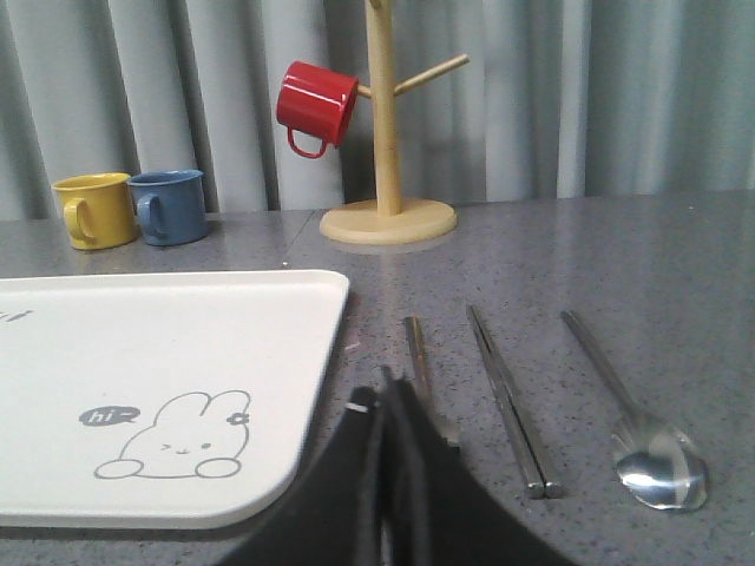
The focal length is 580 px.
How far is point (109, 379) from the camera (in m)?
0.35
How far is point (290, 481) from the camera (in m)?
0.25
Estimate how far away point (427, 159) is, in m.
0.71
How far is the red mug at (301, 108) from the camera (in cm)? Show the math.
Physical size ≈ 7.3 cm
Edges: (277, 101), (348, 122)
Size in the image = √((348 − 277)² + (122 − 101)²) = 74 px
Depth = focal length × physical size ÷ size in the image = 580 × 7.3 ÷ 74 = 57.2 cm
